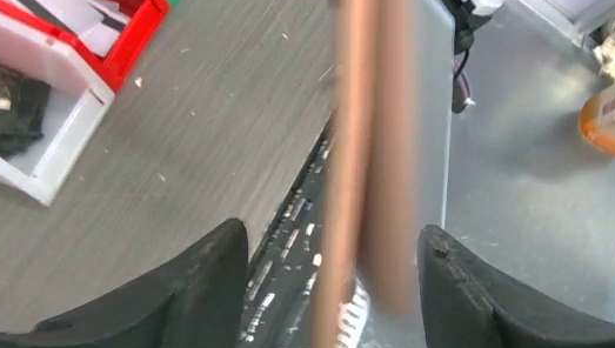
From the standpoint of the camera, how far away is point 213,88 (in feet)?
1.832

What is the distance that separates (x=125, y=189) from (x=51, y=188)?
70 mm

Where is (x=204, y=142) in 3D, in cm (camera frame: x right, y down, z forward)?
(-10.6, -3.2, 53.4)

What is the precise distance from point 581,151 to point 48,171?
69.6 centimetres

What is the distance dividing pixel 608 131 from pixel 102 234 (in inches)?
26.36

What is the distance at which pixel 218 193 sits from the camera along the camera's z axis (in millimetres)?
521

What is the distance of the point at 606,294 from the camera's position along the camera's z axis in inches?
25.90

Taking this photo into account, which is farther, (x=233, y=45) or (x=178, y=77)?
(x=233, y=45)

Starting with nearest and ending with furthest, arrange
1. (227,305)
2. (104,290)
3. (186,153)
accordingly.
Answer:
(227,305)
(104,290)
(186,153)

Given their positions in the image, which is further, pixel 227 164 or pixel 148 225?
pixel 227 164

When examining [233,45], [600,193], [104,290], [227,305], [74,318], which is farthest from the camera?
[600,193]

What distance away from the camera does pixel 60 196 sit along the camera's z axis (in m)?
0.469

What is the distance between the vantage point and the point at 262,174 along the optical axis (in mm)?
545

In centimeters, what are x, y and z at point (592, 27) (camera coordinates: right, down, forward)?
(47.6, -24.5, 81.4)

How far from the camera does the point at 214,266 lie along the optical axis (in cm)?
11.0

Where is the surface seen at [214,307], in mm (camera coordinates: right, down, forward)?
(-20, 29, 111)

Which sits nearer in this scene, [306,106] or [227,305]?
[227,305]

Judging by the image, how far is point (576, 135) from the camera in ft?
2.448

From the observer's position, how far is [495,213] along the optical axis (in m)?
0.638

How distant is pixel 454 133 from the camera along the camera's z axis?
25.98 inches

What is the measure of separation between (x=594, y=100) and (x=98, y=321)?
2.645 feet

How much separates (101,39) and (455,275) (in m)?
0.507

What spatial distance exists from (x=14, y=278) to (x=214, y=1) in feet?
1.170
